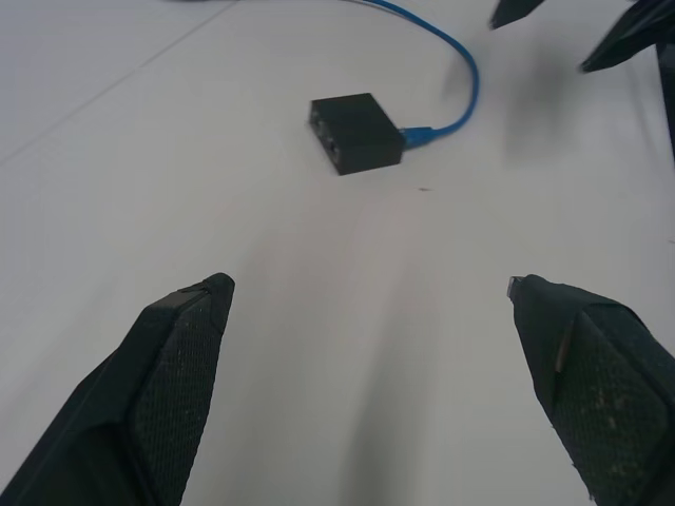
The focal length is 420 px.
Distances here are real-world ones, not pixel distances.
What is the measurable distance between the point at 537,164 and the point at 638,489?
0.257 m

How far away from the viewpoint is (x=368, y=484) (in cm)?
15.6

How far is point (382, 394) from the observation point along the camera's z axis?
17.7 cm

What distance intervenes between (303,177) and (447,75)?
16.8 cm

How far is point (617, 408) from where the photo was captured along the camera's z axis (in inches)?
2.50

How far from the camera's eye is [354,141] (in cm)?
24.7

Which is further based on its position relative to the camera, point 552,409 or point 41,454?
point 552,409

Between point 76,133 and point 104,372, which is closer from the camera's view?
point 104,372

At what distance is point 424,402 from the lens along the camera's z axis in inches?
6.99

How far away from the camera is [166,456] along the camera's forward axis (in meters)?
0.066

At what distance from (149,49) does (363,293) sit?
0.255 meters

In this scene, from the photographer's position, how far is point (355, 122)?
10.12 inches

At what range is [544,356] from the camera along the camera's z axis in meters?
0.084

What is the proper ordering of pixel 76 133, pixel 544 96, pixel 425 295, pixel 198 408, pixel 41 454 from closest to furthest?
pixel 41 454 < pixel 198 408 < pixel 425 295 < pixel 76 133 < pixel 544 96

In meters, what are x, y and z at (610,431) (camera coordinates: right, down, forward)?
(0.043, 0.028, 0.065)

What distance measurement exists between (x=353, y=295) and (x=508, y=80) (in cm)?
24.9

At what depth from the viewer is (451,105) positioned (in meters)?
0.308

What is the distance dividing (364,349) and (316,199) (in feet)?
0.307

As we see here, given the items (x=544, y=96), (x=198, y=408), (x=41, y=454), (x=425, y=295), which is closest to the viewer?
(x=41, y=454)

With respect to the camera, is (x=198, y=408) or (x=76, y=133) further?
(x=76, y=133)

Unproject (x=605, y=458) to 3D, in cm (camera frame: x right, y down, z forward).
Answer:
(4.3, 3.3, 6.6)

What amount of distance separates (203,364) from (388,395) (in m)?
0.113

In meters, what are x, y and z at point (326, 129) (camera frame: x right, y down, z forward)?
(-0.007, -0.076, 0.253)
